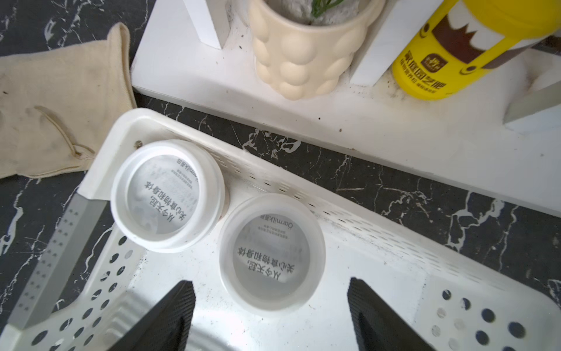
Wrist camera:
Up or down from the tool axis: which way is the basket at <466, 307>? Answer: down
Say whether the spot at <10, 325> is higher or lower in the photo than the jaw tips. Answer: lower
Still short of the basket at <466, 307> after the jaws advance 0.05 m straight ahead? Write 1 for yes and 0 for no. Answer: 0
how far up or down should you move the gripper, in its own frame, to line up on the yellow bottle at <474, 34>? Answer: 0.108 m up
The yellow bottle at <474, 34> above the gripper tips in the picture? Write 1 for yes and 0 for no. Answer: 1
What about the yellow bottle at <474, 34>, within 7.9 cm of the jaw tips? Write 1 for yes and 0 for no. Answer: 0
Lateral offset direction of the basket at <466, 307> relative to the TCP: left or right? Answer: right
